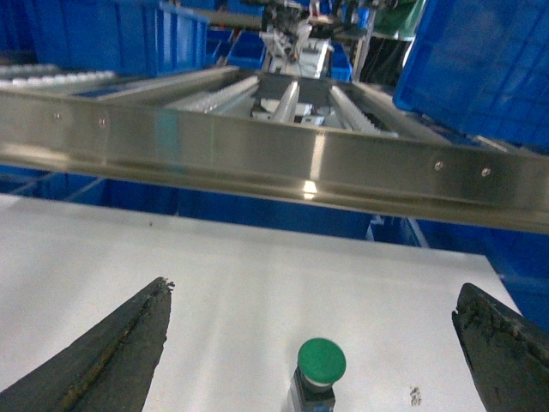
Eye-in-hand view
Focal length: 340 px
| the surface at column 424, row 63 range from camera | 554mm |
| line length the green button at column 319, row 370 to the surface at column 424, row 63 | 508mm |
| closer one (the surface at column 341, row 106, the green button at column 319, row 370) | the green button at column 319, row 370 |
